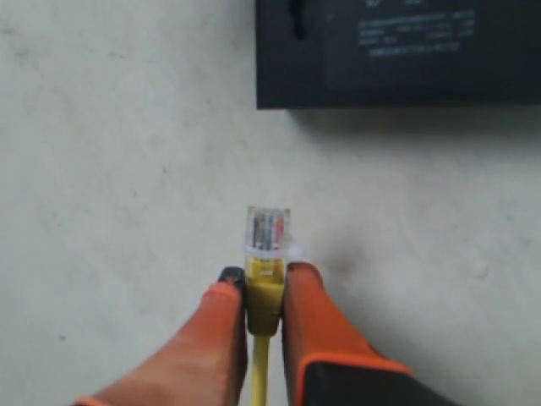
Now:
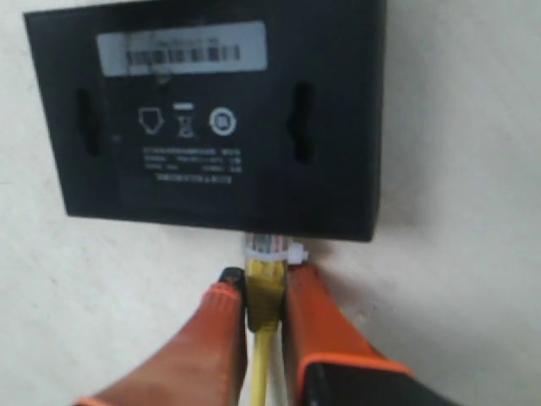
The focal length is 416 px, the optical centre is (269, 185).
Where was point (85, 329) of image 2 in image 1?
[182, 217]
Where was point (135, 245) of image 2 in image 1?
[266, 143]
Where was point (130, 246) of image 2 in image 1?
[261, 142]
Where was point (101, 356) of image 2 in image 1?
[189, 247]
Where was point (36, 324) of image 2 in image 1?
[131, 203]
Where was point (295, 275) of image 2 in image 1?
on the gripper
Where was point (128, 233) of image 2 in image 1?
[263, 129]
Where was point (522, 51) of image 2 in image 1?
out of view
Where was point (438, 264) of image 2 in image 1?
out of view
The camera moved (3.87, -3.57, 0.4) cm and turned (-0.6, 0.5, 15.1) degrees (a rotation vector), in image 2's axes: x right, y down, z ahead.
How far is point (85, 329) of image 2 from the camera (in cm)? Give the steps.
Match in image 1: (182, 217)
Lens distortion: small
Corrected for the turn = (182, 217) rotated by (0.6, -0.5, -15.1) degrees = (189, 235)
Parallax in x = 189 - 85 = 104 px
Pixels from centre = 189 - 269 = -80 px
Depth = (focal length × move right - pixels from centre × move ahead) / parallax = (416 × 3.87 - (-80) × 0.4) / 104 = (1609.92 - (-32)) / 104 = 1641.92 / 104 = 15.8 cm
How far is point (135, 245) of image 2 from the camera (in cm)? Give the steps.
Match in image 1: (266, 143)
Lens distortion: small
Corrected for the turn = (266, 143) rotated by (0.6, -0.5, -15.1) degrees = (251, 141)
Parallax in x = 251 - 135 = 116 px
Pixels from centre = 251 - 269 = -18 px
Depth = (focal length × move right - pixels from centre × move ahead) / parallax = (416 × 3.87 - (-18) × 0.4) / 116 = (1609.92 - (-7.2)) / 116 = 1617.12 / 116 = 13.9 cm
